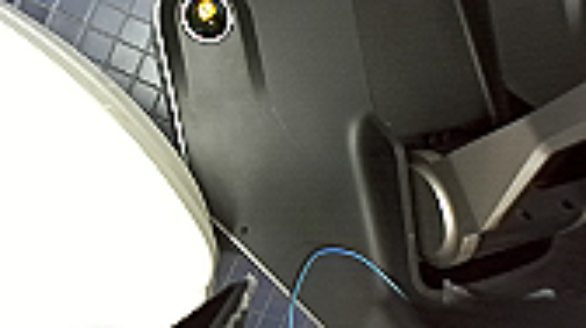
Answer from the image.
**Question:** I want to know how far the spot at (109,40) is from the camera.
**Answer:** About 45.2 cm.

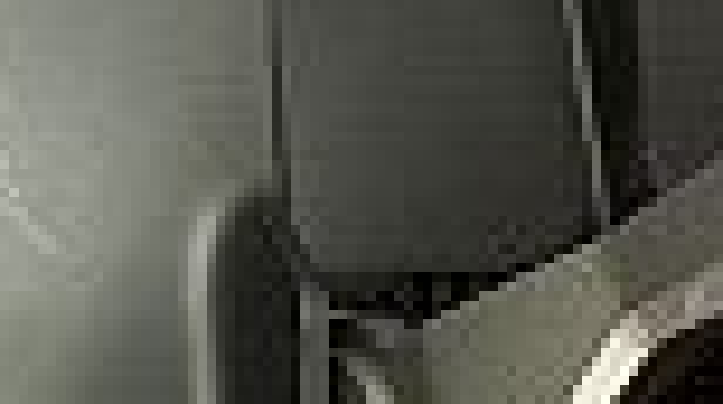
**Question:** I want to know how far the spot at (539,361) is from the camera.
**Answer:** About 25.7 cm.

